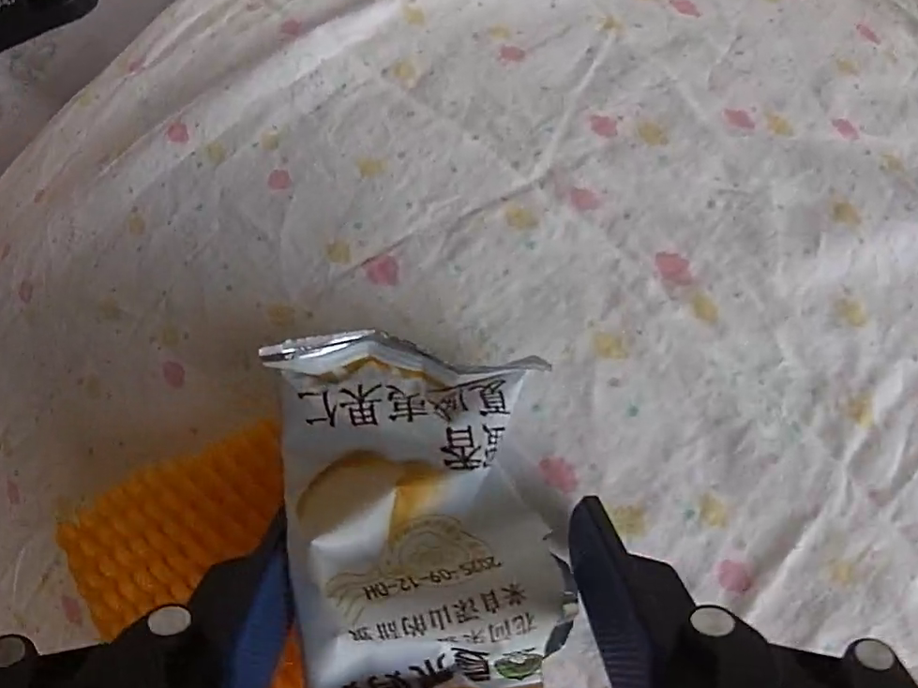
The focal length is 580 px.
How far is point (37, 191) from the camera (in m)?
0.196
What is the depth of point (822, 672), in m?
0.062
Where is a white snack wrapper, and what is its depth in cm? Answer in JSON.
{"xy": [433, 605], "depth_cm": 9.5}
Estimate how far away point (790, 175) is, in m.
0.138
